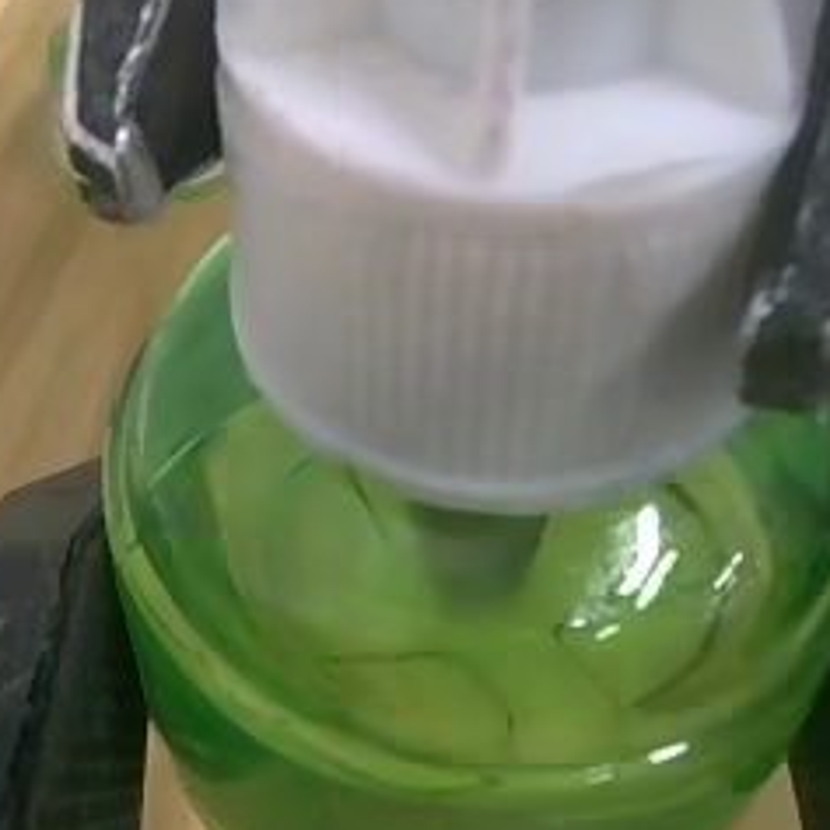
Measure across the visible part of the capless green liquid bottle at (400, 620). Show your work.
Actual size ≈ 3.8 cm
Edges: (113, 543), (796, 728)
Apparent size = sqrt((796 - 113)^2 + (728 - 543)^2) = 708 px
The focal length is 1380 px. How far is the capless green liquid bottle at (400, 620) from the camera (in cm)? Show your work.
Distance = focal length * actual size / apparent size = 1380 * 3.8 / 708 = 7.4 cm
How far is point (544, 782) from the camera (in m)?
0.068
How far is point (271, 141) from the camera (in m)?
0.056
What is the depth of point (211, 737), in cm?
7.5
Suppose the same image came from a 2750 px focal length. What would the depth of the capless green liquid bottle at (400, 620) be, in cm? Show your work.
Distance = focal length * actual size / apparent size = 2750 * 3.8 / 708 = 14.8 cm
